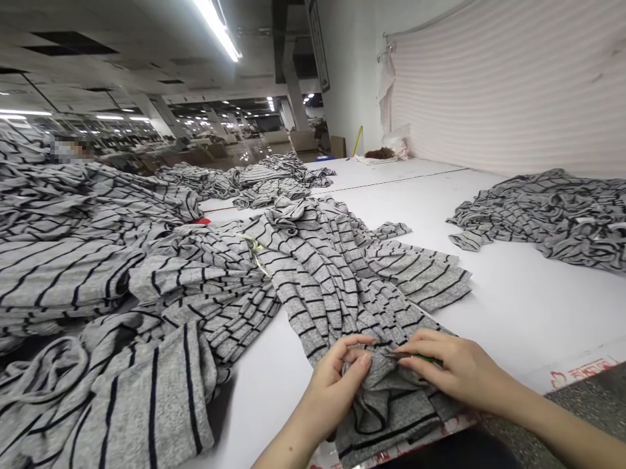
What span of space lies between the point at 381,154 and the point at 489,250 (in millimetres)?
1590

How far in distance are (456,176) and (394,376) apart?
143.2cm

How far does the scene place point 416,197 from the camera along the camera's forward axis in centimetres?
95.0

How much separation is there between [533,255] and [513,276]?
0.15 m

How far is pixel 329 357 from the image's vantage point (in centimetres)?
25.4

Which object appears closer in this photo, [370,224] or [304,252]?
[304,252]

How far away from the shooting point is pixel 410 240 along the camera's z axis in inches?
24.44

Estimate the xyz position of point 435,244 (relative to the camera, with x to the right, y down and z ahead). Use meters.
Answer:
(0.388, 0.042, 0.584)

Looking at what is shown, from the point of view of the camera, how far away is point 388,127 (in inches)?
78.73

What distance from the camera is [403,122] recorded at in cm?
177.7

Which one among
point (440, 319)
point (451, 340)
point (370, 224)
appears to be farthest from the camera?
point (370, 224)

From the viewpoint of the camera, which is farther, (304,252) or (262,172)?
(262,172)

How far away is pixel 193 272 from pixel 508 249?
810 millimetres

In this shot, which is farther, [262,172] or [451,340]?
[262,172]

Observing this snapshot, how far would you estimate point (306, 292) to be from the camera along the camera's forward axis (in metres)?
0.40

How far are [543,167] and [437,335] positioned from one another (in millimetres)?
1275

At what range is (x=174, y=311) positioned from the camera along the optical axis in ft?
1.40

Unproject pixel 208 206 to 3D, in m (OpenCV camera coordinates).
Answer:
(-0.603, -0.222, 1.339)

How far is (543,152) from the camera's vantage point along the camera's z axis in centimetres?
78.3

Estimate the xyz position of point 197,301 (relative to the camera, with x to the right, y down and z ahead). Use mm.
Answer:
(-217, 172, 439)

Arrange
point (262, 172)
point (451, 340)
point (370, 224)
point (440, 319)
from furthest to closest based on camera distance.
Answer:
point (262, 172) → point (370, 224) → point (440, 319) → point (451, 340)

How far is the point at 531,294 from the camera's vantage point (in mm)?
370

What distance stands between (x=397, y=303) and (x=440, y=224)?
19.12 inches
